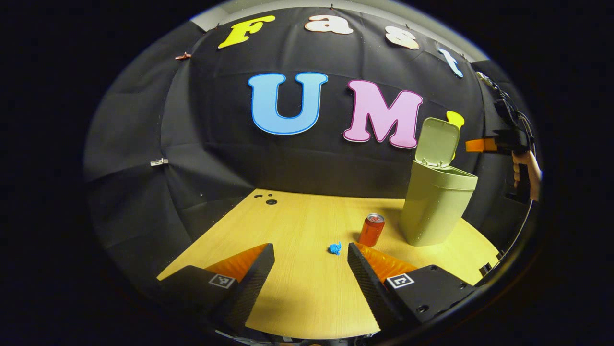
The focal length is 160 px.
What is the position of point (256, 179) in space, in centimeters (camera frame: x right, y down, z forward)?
(-25.1, 1.2, 73.9)

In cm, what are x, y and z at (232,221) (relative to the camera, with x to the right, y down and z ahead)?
(-27.9, 18.4, 50.6)

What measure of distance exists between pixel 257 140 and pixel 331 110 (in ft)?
1.12

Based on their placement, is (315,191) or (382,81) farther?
(315,191)

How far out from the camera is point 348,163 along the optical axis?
654mm

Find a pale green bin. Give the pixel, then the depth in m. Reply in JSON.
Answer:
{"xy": [434, 206], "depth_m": 0.307}

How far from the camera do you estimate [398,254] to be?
348mm

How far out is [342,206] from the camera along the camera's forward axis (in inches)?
26.20

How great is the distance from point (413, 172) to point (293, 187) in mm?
535

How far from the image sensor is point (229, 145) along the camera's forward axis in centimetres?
64.6

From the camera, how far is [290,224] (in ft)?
1.71

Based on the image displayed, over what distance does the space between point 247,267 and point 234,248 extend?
35.6cm

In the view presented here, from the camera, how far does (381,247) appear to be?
39.4cm

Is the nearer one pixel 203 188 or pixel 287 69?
pixel 287 69

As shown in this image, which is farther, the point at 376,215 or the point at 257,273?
the point at 376,215

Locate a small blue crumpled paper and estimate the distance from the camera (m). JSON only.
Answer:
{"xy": [335, 248], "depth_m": 0.387}

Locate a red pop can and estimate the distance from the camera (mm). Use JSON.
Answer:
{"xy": [371, 229], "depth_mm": 385}

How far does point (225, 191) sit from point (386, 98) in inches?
36.22

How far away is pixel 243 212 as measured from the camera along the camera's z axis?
578mm

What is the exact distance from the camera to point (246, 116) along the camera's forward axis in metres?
0.58
